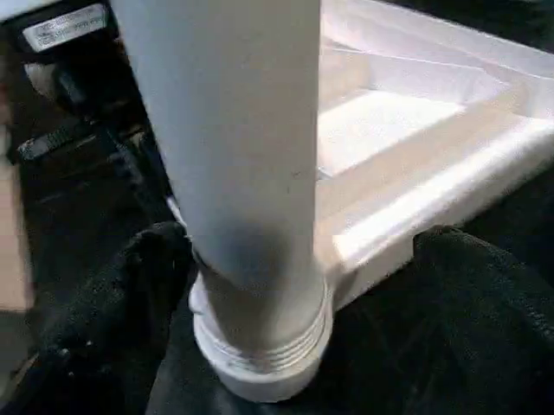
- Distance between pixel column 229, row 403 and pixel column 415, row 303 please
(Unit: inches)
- 4.9in.
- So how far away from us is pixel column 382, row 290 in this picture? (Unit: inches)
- 8.6in.
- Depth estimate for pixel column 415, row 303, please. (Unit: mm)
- 213mm.
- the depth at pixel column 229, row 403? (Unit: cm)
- 16.9cm.
